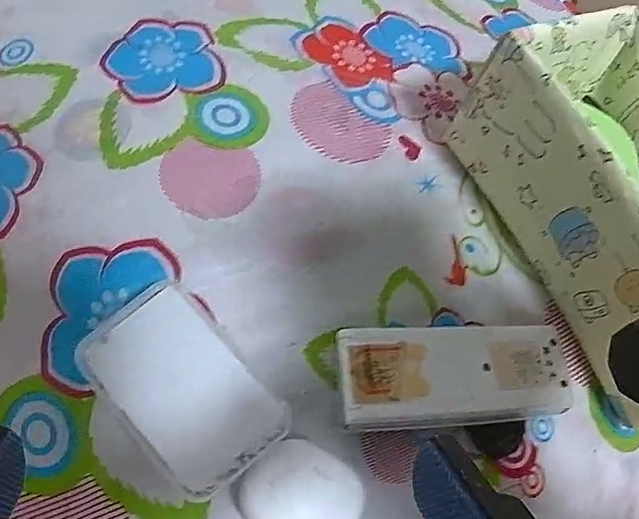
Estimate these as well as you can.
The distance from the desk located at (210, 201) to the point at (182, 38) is 13 cm.
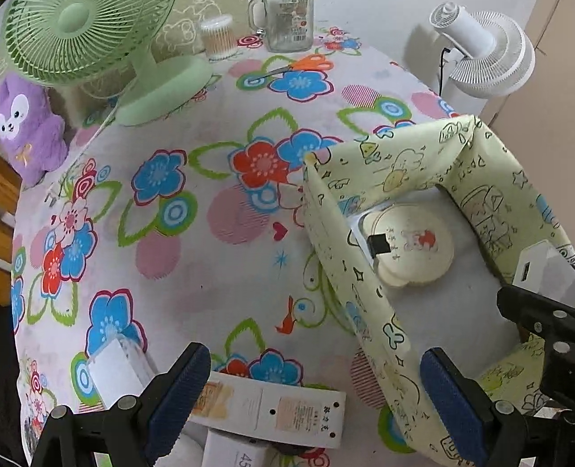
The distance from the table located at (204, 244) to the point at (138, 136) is 22 cm.
